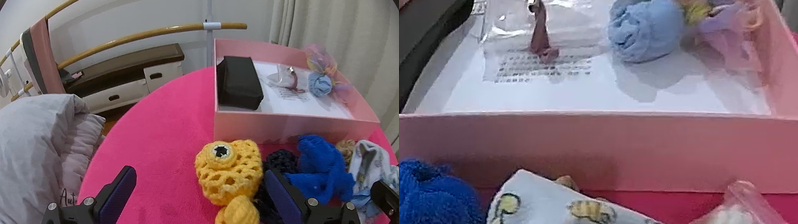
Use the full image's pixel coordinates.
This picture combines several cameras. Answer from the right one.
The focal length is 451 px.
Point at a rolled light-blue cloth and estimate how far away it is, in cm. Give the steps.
Position in the image: (643, 33)
Edge pixels: (606, 32), (685, 25)
Span in pixels = sqrt((685 - 606)**2 + (32 - 25)**2) = 79 px
True span ~ 4.8 cm
Depth = focal length * true span / span in pixels = 451 * 4.8 / 79 = 27.4 cm
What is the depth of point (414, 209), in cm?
15.3
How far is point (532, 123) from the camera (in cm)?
18.0
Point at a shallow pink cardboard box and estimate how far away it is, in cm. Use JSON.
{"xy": [543, 150], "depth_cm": 19.0}
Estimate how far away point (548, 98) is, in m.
0.257
